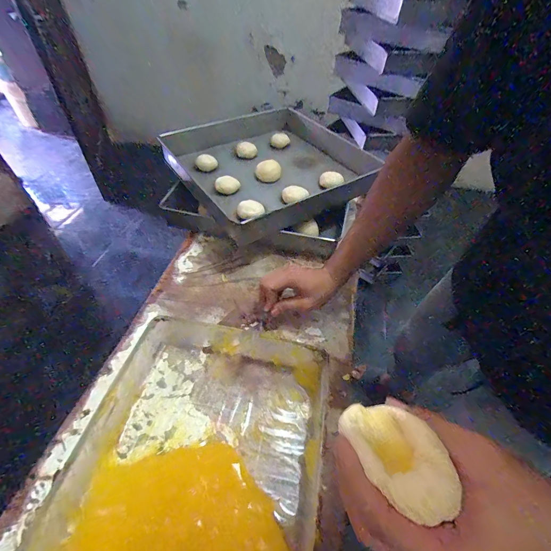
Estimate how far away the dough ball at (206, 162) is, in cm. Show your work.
Endpoints: (194, 163), (218, 163)
Physical size ≈ 6.2 cm
Size in pixels = 218 − 194 = 24 px
Focal length ≈ 300 px
Distance from the camera = focal length × physical size / size in pixels = 300 × 6.2 / 24 = 77.5 cm
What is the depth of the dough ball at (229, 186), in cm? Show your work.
Endpoints: (214, 185), (240, 185)
Physical size ≈ 6.5 cm
Size in pixels = 240 − 214 = 26 px
Distance from the camera = focal length × physical size / size in pixels = 300 × 6.5 / 26 = 75.0 cm
